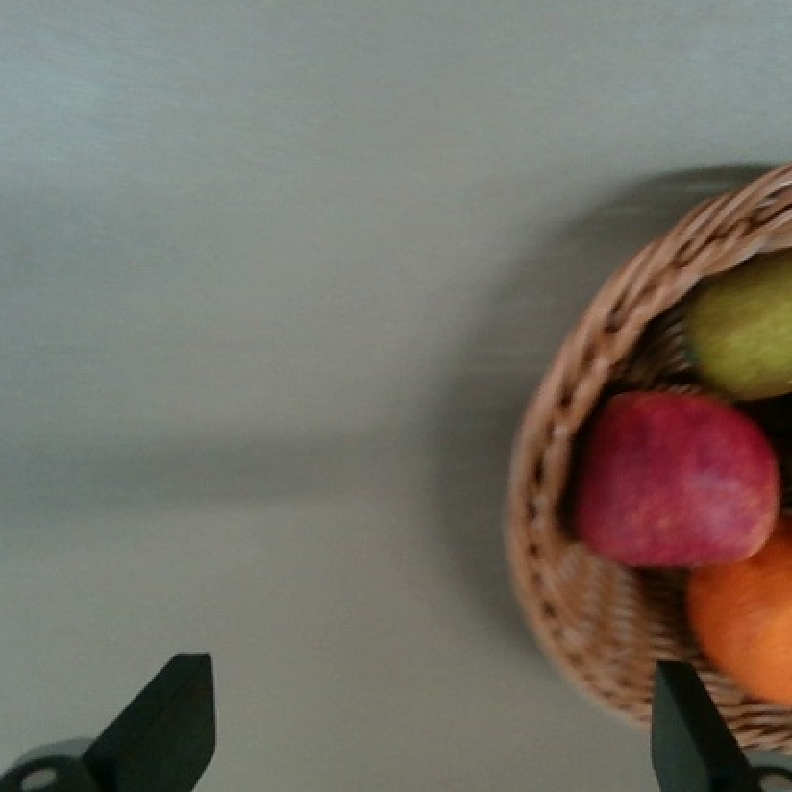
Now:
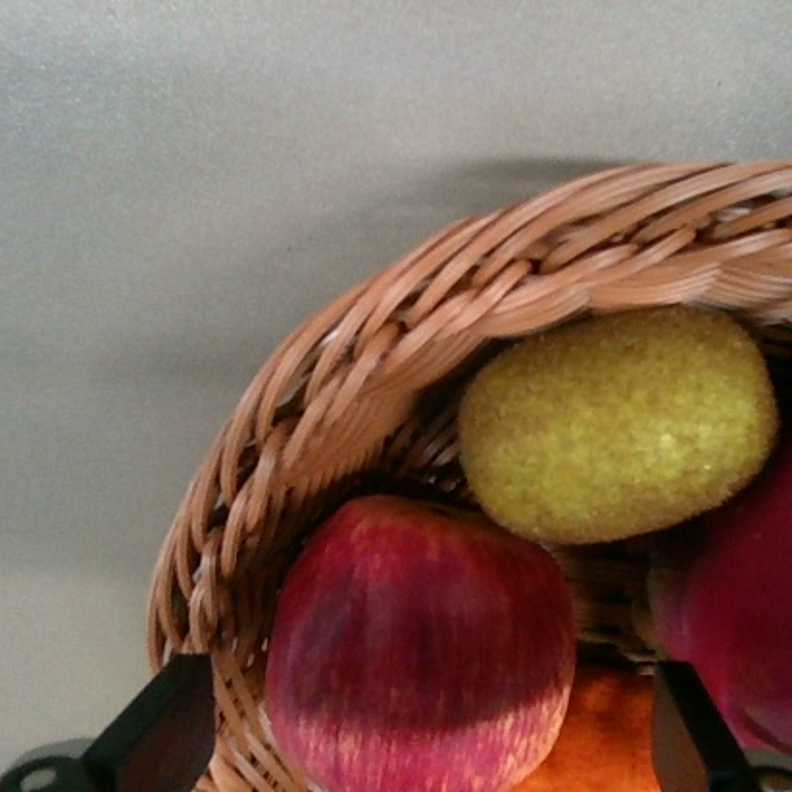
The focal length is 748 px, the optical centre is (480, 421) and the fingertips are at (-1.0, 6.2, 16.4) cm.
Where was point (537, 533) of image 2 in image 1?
[756, 385]
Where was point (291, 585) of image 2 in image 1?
[594, 448]
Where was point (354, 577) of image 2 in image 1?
[646, 425]
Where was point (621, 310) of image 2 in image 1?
[778, 251]
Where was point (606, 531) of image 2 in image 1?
out of view
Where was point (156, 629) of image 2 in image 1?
[527, 484]
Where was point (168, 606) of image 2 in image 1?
[534, 467]
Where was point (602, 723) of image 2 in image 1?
[789, 536]
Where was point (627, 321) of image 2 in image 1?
[789, 255]
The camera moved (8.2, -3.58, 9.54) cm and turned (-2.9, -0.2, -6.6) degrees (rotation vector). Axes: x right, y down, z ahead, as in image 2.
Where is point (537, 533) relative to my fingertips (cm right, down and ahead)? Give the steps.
Same point in image 1: (756, 385)
Lens distortion: small
Corrected for the turn = (756, 385) rotated by (2.9, 0.2, 6.6) degrees = (764, 379)
Parallax in x = 764 − 537 = 227 px
Pixels from centre = 764 − 480 = 284 px
Depth = (focal length × move right − pixels from centre × move ahead) / parallax = (748 × 8.2 − 284 × 9.54) / 227 = (6133.6 − 2709.36) / 227 = 3424.24 / 227 = 15.1 cm
Right of the camera = (x − centre x) × depth / focal length = (537 − 480) × 15.1 / 748 = 1.2 cm
Down from the camera = (y − centre y) × depth / focal length = (533 − 421) × 15.1 / 748 = 2.3 cm
From the fingertips = (right, down, depth) − fingertips = (1.2, 2.3, 15.1) − (-1.0, 6.2, 16.4) = (2.2, -3.9, -1.3) cm
Is that point where the fingertips would close? no
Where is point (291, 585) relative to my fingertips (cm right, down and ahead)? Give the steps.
Same point in image 1: (594, 448)
Lens distortion: small
Corrected for the turn = (594, 448) rotated by (2.9, 0.2, 6.6) degrees = (595, 423)
Parallax in x = 595 − 291 = 304 px
Pixels from centre = 595 − 480 = 115 px
Depth = (focal length × move right − pixels from centre × move ahead) / parallax = (748 × 8.2 − 115 × 9.54) / 304 = (6133.6 − 1097.1) / 304 = 5036.5 / 304 = 16.6 cm
Right of the camera = (x − centre x) × depth / focal length = (291 − 480) × 16.6 / 748 = -4.2 cm
Down from the camera = (y − centre y) × depth / focal length = (585 − 421) × 16.6 / 748 = 3.6 cm
From the fingertips = (right, down, depth) − fingertips = (-4.2, 3.6, 16.6) − (-1.0, 6.2, 16.4) = (-3.2, -2.6, 0.2) cm
Is that point where the fingertips would close? no
